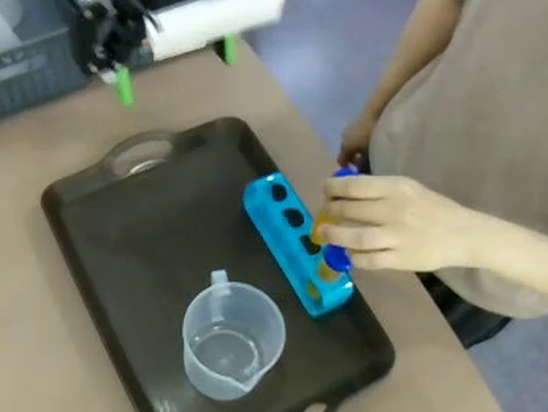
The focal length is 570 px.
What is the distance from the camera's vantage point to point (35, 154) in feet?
2.361

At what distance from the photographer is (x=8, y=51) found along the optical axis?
64.5 centimetres

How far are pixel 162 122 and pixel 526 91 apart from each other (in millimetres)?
469

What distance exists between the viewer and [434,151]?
2.294 ft

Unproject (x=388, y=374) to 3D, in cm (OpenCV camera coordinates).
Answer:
(13.6, 19.2, 63.7)

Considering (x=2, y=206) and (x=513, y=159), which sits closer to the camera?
(x=513, y=159)

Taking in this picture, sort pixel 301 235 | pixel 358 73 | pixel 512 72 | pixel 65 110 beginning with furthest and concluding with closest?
pixel 358 73, pixel 65 110, pixel 301 235, pixel 512 72

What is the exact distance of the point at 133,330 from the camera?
2.009ft

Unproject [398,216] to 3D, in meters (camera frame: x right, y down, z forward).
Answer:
(0.104, 0.007, 0.475)

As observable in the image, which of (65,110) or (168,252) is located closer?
(168,252)

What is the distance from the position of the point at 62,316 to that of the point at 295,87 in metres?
1.586

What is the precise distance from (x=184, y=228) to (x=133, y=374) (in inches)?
7.48

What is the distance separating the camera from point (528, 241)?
48.7 cm

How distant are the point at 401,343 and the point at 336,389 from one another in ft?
0.337

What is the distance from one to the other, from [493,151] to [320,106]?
1.459m

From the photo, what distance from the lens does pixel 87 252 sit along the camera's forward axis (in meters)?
0.653

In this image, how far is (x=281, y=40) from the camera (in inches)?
86.01

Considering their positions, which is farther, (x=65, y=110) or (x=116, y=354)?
(x=65, y=110)

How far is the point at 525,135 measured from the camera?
57.1 centimetres

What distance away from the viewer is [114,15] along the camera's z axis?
358 mm

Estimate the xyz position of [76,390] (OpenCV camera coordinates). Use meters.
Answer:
(-0.212, 0.197, 0.571)

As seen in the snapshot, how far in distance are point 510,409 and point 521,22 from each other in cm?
136.6

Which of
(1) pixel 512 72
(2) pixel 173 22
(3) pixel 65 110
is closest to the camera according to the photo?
(2) pixel 173 22
